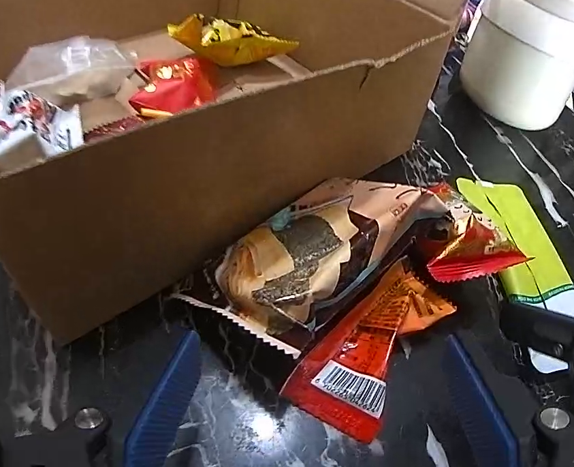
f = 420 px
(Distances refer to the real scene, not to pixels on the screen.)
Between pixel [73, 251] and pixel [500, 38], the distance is 30 centimeters.
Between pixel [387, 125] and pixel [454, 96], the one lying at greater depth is pixel [454, 96].
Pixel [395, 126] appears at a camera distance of 21 centimeters.
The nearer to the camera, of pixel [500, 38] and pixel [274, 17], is pixel [500, 38].
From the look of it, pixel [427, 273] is 17 centimeters from the camera.
